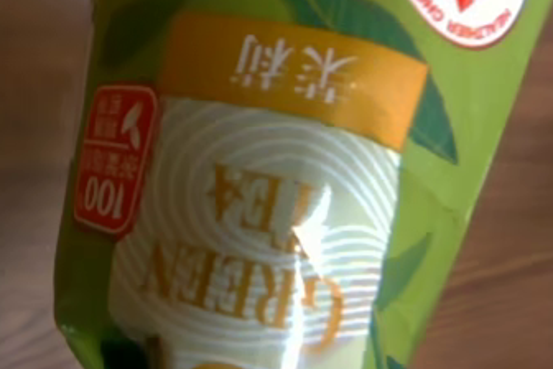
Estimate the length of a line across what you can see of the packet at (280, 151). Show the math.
Actual span ≈ 5.3 cm
Opposite edges: (83, 124), (483, 179)
Span in the image = sqrt((483 - 83)^2 + (179 - 124)^2) = 404 px
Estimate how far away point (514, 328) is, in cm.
43.3
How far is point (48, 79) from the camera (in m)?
0.29
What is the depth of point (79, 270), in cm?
6.9
